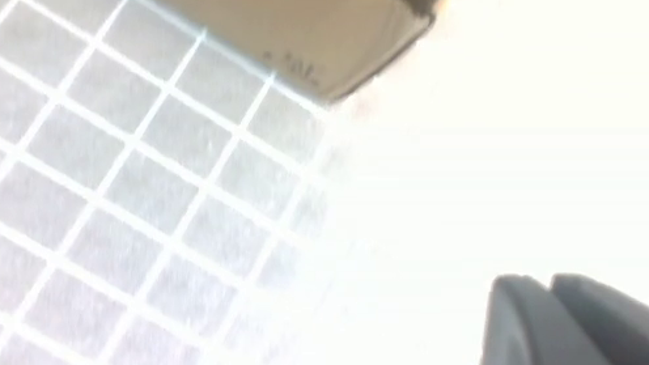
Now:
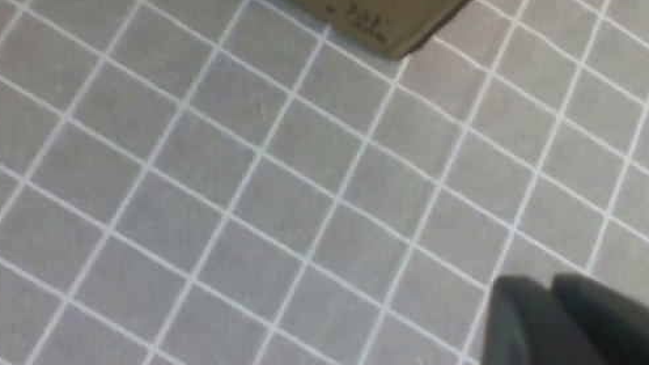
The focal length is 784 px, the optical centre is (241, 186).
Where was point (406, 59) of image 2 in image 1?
[348, 95]
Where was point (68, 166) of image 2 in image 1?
[17, 199]
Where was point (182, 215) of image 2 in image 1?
[128, 247]
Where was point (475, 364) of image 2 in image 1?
out of view
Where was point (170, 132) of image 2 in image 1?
[118, 166]
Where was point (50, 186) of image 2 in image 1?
out of view
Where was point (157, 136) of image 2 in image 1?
[105, 170]
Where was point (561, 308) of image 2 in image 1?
on the gripper
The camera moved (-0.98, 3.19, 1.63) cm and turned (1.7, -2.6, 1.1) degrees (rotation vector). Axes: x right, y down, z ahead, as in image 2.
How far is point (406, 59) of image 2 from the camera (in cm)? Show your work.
In image 1: (348, 95)
Lens distortion: small
Corrected for the turn = (348, 95) rotated by (-1.7, 2.6, -1.1) degrees = (383, 116)
Parallax in y = 116 - 59 = 57 px
Pixels from centre = 116 - 186 = -70 px
Depth = (focal length · move down - pixels from centre · move ahead) / parallax = (784 · 3.19 - (-70) · 1.63) / 57 = (2500.96 - (-114.1)) / 57 = 2615.06 / 57 = 45.9 cm
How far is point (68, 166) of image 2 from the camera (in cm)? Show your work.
In image 1: (17, 199)
Lens distortion: small
Corrected for the turn = (17, 199) rotated by (-1.7, 2.6, -1.1) degrees = (55, 226)
Parallax in y = 226 - 166 = 60 px
Pixels from centre = 226 - 186 = 40 px
Depth = (focal length · move down - pixels from centre · move ahead) / parallax = (784 · 3.19 - 40 · 1.63) / 60 = (2500.96 - 65.2) / 60 = 2435.76 / 60 = 40.6 cm
